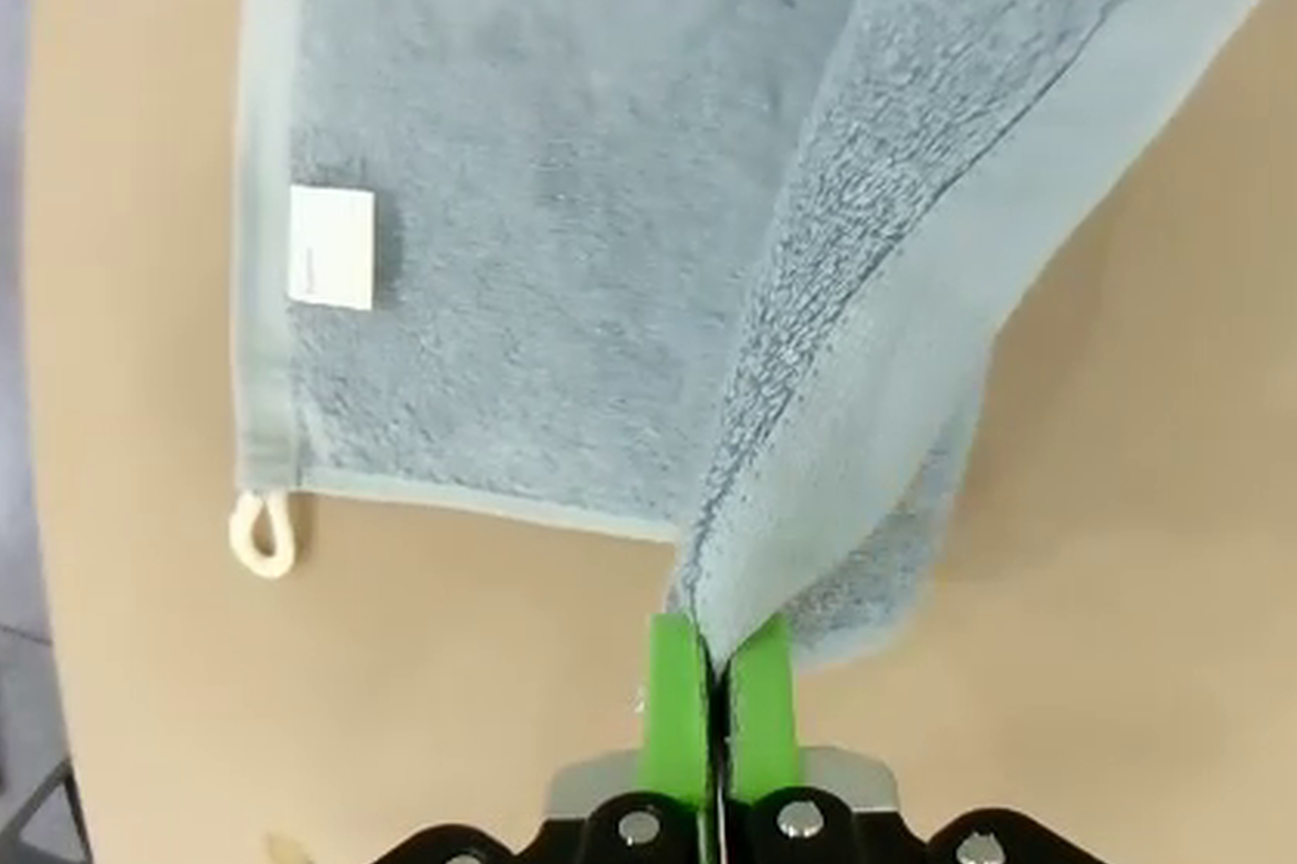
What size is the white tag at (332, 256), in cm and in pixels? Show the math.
Actual span ≈ 3.2 cm
Edge pixels: (332, 187), (332, 305)
Span in pixels = 305 − 187 = 118 px
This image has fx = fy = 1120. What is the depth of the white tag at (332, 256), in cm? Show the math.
Distance from the camera = focal length × actual span / span in pixels = 1120 × 3.2 / 118 = 30.4 cm
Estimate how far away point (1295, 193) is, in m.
0.24
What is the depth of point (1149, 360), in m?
0.25
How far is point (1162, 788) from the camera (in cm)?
27.9
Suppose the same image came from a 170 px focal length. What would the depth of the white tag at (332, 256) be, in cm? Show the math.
Distance from the camera = focal length × actual span / span in pixels = 170 × 3.2 / 118 = 4.6 cm
